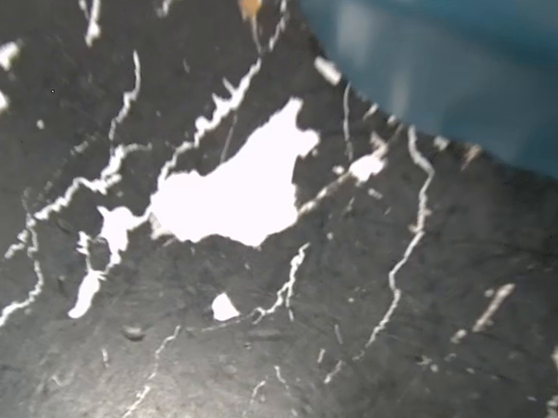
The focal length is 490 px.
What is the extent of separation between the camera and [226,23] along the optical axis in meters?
0.128

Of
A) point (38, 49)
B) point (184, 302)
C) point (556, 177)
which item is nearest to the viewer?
point (556, 177)

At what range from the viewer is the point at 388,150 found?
0.366 ft

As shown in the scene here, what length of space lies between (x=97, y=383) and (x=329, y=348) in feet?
0.178

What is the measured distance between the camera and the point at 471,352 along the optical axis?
0.321 feet

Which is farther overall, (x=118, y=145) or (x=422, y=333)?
(x=118, y=145)

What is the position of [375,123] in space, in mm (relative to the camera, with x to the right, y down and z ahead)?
(23, -18, 114)

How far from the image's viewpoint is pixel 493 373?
3.77 inches

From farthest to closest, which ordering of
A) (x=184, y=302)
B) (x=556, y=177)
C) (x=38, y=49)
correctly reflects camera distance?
1. (x=38, y=49)
2. (x=184, y=302)
3. (x=556, y=177)

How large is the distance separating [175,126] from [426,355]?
0.076 meters

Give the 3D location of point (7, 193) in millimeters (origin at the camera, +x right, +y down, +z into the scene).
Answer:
(-62, -2, 134)

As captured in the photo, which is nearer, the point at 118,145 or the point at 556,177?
the point at 556,177

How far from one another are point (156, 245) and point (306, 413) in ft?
0.164

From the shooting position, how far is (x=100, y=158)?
129 millimetres

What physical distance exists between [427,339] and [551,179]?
4.3 centimetres

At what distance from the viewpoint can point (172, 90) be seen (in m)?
0.128

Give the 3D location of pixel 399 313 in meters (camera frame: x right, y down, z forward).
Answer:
(0.027, 0.022, 0.104)

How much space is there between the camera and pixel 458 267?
0.102m

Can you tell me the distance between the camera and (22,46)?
0.140m

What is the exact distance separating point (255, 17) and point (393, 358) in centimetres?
8.1

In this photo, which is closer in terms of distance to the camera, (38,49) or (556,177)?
(556,177)

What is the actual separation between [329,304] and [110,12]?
0.084 meters

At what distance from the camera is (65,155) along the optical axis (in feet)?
0.432
